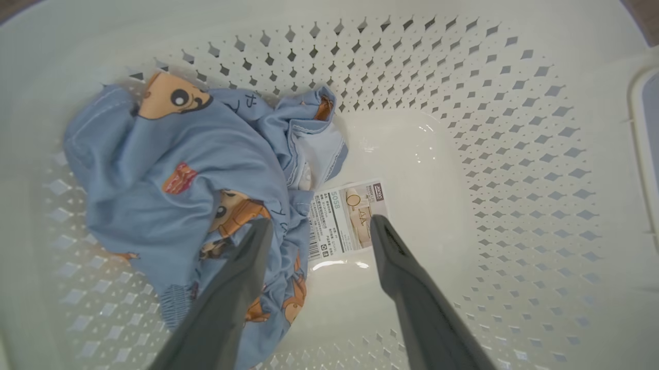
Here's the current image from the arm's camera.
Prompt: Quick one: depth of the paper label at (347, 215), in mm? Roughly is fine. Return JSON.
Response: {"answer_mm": 210}

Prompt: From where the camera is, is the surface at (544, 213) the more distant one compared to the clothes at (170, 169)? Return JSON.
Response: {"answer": true}

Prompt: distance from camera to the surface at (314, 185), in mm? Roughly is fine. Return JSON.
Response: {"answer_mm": 193}

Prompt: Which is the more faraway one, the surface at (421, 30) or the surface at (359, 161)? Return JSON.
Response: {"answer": "surface at (359, 161)"}

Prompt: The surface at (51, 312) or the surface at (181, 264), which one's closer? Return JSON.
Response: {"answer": "surface at (51, 312)"}

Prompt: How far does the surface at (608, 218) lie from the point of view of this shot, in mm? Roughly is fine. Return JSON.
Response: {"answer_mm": 124}

